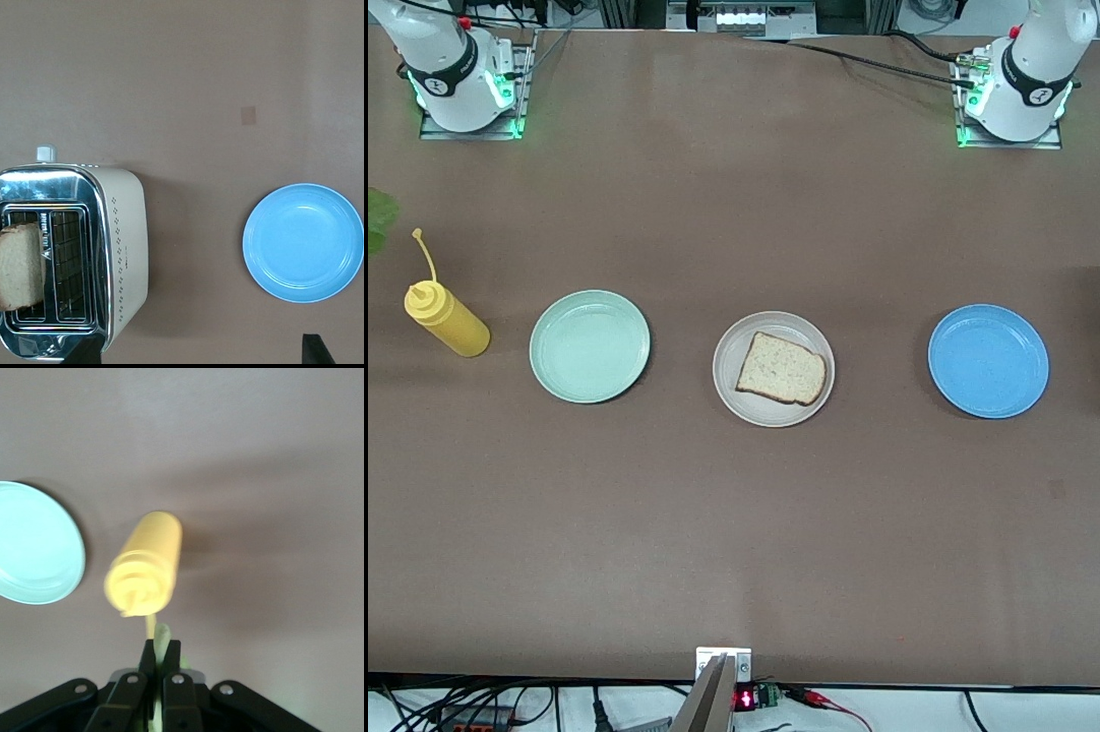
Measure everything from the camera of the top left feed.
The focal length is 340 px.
Q: Relative to my fingertips, how far to the side is the blue plate at (303, 243)? Give it in centimeters.
A: Right by 14 centimeters.
Q: In image terms, is the toaster at (122, 254) left of the end effector?
A: Yes.
